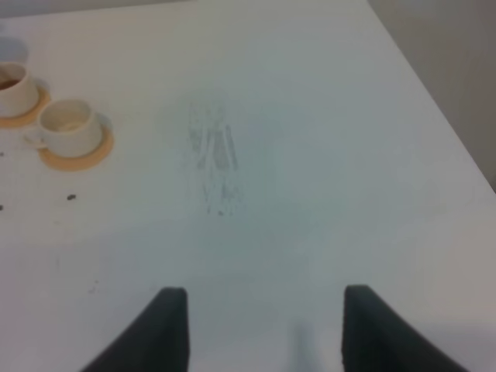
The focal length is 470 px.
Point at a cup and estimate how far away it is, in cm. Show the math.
Position in the image: (19, 96)
Edge pixels: (19, 63), (19, 115)
Size in the image = 115 - 63 = 52 px
True size ≈ 5.8 cm
Distance from the camera = focal length * true size / size in the image = 470 * 5.8 / 52 = 52.4 cm
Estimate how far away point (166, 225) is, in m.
0.434
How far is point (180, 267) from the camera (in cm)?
40.4
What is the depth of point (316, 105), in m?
0.542
